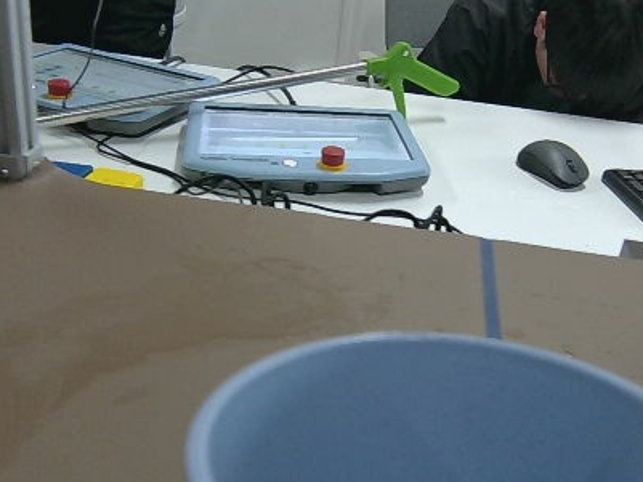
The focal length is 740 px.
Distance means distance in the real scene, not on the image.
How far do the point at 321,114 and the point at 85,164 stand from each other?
0.331 m

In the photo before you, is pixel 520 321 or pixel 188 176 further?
pixel 188 176

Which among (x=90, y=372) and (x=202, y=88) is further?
(x=202, y=88)

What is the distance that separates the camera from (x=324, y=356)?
0.204 meters

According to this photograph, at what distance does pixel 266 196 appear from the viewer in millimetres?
823

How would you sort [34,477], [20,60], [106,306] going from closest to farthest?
[34,477] < [106,306] < [20,60]

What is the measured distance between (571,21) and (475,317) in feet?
2.864

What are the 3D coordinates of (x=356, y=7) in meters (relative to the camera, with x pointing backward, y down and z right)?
(-2.402, -0.764, 0.115)

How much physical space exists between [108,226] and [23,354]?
153mm

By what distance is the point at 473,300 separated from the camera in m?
0.517

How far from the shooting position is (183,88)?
1.030m

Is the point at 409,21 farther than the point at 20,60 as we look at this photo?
Yes

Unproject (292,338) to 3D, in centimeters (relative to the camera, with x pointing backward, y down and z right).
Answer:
(-46.2, 6.1, -1.8)

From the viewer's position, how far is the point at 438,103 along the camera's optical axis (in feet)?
4.005

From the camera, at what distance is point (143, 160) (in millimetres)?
899

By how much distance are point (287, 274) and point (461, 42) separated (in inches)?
37.34

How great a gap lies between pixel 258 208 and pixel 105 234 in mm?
124

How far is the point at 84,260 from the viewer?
519mm

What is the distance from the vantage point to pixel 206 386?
41.7cm

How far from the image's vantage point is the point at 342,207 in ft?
2.749

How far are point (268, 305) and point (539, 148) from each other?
629mm

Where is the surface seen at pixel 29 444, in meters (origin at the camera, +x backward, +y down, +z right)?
(-0.370, 0.099, -0.142)

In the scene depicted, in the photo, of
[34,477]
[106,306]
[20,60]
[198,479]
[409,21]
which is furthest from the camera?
[409,21]
